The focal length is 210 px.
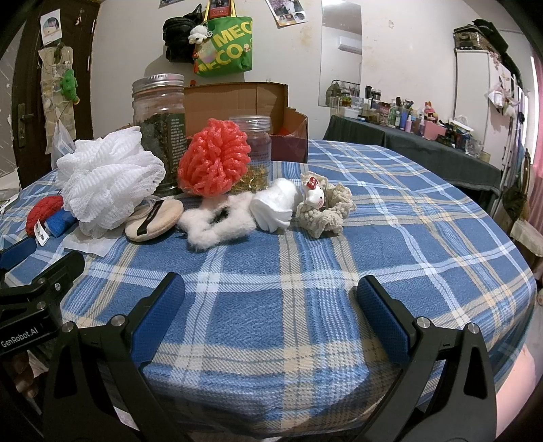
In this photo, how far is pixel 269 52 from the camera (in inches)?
40.20

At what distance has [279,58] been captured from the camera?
1.05 m

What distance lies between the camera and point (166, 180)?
0.19 m

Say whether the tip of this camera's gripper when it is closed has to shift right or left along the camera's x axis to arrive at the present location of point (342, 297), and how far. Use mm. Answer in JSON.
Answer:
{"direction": "right", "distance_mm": 38}

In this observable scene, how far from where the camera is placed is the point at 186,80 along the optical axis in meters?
1.07

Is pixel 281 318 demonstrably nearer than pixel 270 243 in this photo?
Yes

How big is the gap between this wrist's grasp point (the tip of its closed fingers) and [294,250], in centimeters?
2.3

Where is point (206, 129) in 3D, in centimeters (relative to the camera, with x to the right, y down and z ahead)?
(-5.0, -6.9, 15.0)

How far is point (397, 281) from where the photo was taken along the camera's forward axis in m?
0.11

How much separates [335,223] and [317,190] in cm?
2.7

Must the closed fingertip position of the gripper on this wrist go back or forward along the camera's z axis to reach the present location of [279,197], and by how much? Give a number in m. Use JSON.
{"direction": "forward", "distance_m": 0.027}

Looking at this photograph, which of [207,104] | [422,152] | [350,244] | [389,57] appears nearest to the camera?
[350,244]

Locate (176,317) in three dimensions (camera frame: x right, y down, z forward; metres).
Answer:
(-0.046, 0.049, 0.087)

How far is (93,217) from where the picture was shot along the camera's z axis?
0.370ft

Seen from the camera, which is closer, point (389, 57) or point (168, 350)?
point (168, 350)

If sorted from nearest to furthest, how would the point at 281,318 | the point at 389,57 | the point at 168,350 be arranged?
the point at 168,350
the point at 281,318
the point at 389,57

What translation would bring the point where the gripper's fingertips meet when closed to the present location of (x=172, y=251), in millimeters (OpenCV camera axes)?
(-68, -13, 3)

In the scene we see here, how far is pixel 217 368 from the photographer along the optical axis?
6.7 centimetres

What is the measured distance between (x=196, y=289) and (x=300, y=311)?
0.06m

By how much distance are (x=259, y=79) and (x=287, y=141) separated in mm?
1134

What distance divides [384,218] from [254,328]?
0.15m

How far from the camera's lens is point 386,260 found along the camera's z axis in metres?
0.13

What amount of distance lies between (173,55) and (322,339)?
4.646ft

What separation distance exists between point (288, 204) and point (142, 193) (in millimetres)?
111

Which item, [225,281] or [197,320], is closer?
[197,320]

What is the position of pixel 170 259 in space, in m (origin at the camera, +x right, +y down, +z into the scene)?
(-0.065, 0.028, 0.125)

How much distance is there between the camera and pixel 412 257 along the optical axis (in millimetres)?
127
